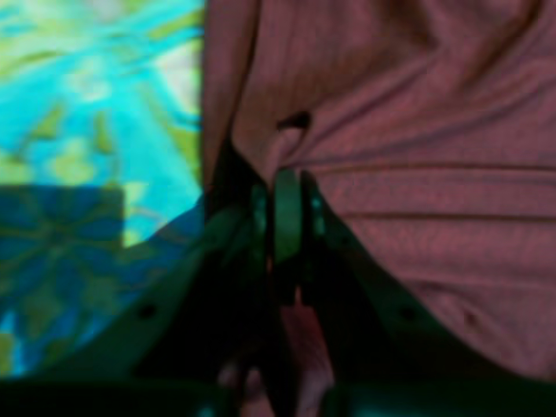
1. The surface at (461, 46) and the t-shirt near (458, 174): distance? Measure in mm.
58 mm.
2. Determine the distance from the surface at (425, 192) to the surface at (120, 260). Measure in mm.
128 mm.
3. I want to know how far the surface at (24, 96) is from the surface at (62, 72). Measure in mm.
14 mm.
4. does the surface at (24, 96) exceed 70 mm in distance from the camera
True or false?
True.
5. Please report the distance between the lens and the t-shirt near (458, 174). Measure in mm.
142 mm.
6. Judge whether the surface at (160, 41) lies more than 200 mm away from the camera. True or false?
False.
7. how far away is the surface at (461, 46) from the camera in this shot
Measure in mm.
141 mm.
